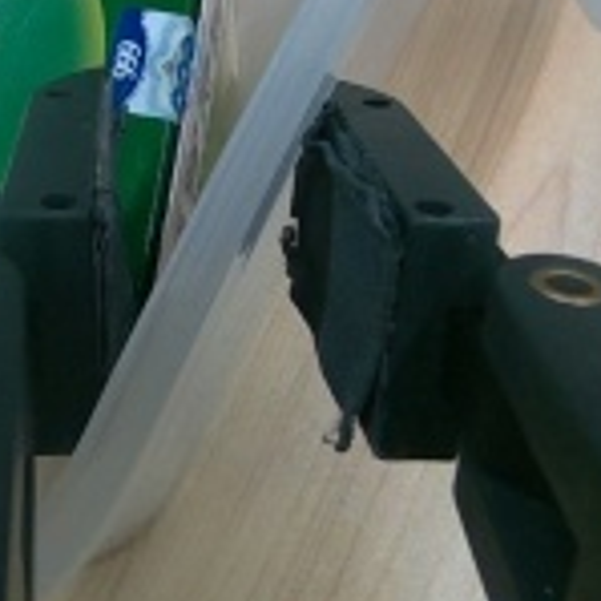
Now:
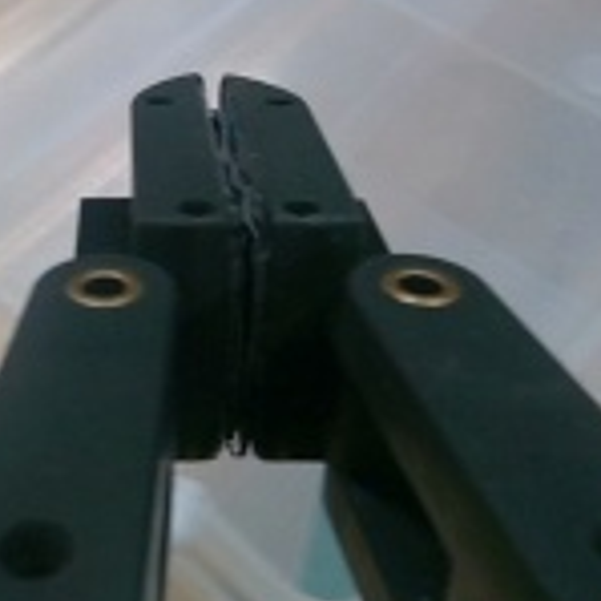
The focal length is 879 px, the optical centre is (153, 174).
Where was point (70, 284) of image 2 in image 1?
on the gripper
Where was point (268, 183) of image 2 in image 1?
on the gripper
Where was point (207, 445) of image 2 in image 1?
on the gripper
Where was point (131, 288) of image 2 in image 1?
on the gripper
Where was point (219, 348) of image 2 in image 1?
on the gripper
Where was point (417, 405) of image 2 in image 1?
on the gripper
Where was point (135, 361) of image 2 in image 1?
on the gripper
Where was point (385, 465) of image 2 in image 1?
on the gripper
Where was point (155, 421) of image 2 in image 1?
on the gripper
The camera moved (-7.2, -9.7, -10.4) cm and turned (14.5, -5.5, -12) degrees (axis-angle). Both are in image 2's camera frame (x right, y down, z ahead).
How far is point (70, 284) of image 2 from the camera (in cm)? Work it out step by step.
Match in image 1: it moves with the camera, so can't triangulate
Estimated depth ≈ 7.9 cm
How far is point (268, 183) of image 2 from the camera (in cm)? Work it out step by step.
Match in image 1: it moves with the camera, so can't triangulate
Estimated depth ≈ 9.4 cm
